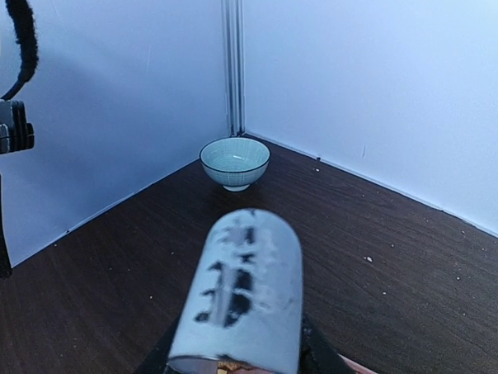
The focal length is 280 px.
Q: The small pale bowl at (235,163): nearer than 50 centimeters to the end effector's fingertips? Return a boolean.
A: true
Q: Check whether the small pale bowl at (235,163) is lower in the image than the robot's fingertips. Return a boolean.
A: false
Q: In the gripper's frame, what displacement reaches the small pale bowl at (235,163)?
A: 0.8 centimeters to the left, then 8.5 centimeters down, then 37.8 centimeters forward
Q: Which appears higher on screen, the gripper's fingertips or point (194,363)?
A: the gripper's fingertips
